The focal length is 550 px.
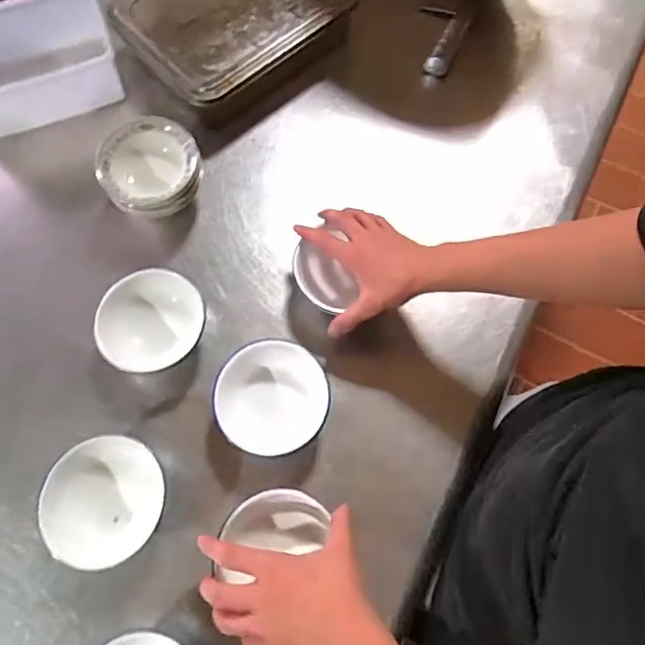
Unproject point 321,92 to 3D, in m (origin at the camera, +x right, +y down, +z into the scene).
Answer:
(-0.001, -0.313, 0.730)

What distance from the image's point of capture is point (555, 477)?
0.409 metres

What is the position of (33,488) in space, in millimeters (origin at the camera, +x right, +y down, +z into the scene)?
(-289, 165, 559)

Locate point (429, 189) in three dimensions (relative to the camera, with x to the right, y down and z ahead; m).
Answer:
(0.147, -0.184, 0.756)

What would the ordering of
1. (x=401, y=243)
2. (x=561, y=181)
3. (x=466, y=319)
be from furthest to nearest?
(x=561, y=181), (x=466, y=319), (x=401, y=243)

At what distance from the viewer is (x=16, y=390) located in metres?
0.575

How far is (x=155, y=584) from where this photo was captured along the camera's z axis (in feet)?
1.785

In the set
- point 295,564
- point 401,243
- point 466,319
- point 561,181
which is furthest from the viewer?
point 561,181

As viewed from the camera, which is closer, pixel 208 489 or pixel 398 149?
pixel 208 489

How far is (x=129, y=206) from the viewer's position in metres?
0.613

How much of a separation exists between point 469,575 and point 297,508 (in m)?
0.160

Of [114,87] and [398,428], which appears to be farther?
[114,87]

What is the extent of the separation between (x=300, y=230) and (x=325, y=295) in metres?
0.083

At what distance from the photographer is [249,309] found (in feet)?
2.071

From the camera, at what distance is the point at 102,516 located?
54.1cm

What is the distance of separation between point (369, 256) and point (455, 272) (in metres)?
0.093

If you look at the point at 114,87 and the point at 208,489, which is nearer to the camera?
the point at 208,489

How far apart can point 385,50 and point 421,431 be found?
1.867 feet

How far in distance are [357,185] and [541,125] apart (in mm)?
254

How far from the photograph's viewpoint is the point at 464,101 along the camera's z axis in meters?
0.791

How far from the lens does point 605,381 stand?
0.499 meters

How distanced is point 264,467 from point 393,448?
0.133 meters

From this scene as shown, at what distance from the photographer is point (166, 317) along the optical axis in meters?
0.615
